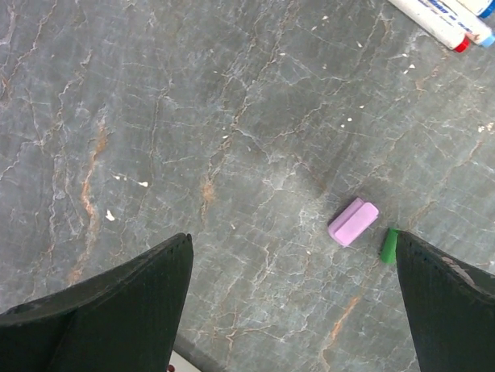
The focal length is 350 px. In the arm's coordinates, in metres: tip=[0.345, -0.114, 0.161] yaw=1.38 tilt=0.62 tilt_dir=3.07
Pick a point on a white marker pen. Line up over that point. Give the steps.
White marker pen: at (430, 20)
Spot straight below the gripper: (309, 170)
Offset right in the picture ≈ 0.087 m
Offset up in the picture ≈ 0.110 m
Picture right, in the arm's axes = (cos(yaw), sin(yaw)) = (cos(1.38), sin(1.38)) = (0.190, 0.982)
Picture up, in the arm's axes = (-sin(yaw), cos(yaw)) = (-0.982, 0.190)
Move = offset right × picture right + offset up × picture up = 0.087 × (0.190, 0.982) + 0.110 × (-0.982, 0.190) = (-0.091, 0.106) m
New position = tip + move = (0.345, -0.114) + (-0.091, 0.106) = (0.254, -0.008) m
Length of the move = √((-0.091)² + 0.106²) = 0.140 m
Lined up before moving (within 0.02 m)? 0.140 ≥ 0.02, so no
